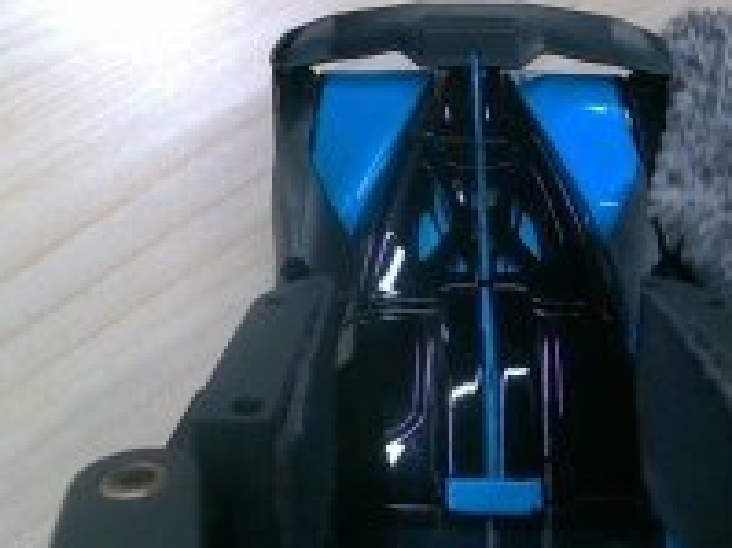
Input: Say the depth of point 351,104.
Output: 12.1 centimeters.
Input: Depth reading at point 60,145?
Output: 17.0 centimeters.
Input: Which is closer: point 535,498, point 23,68?
Output: Point 535,498.
Input: Depth reading at point 590,343?
Output: 9.5 centimeters.
Input: From where this photo was taken, how far away is point 468,424?
Output: 8.9 centimeters.
